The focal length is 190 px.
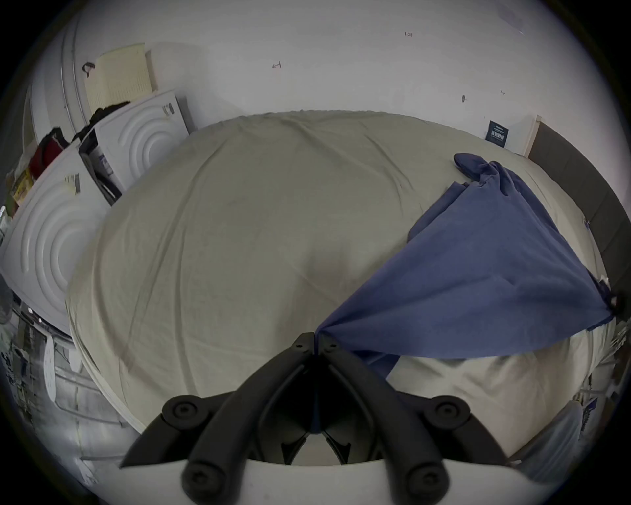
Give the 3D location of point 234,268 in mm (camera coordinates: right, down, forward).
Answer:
(-93, 18, 201)

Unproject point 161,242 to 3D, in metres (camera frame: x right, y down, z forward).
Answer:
(-0.251, -0.018, 0.238)

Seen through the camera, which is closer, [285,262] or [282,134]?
[285,262]

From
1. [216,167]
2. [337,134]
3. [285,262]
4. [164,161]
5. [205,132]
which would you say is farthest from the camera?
[205,132]

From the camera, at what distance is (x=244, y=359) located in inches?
5.58

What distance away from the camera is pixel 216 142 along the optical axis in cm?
50.1

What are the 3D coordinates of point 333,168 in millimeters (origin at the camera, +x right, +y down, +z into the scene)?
(32, -150, 310)

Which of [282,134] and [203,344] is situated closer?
[203,344]

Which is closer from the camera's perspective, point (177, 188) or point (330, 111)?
point (177, 188)

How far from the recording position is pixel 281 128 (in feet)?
1.658

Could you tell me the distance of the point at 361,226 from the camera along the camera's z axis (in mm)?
226

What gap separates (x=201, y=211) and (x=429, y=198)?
37.0 cm

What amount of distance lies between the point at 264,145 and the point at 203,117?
0.926 meters

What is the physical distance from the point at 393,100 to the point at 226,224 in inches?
39.28

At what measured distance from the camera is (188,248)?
226mm

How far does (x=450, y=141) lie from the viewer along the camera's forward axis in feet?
1.478

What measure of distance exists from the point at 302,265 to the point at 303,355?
0.123 metres

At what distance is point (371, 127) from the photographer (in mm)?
486

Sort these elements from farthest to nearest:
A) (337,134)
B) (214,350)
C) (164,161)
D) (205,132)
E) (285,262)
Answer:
(205,132) > (164,161) > (337,134) > (285,262) > (214,350)

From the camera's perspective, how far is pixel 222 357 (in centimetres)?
14.2

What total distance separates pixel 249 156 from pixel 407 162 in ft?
1.140

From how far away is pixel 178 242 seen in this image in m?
0.234

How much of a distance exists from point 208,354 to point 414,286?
206 mm
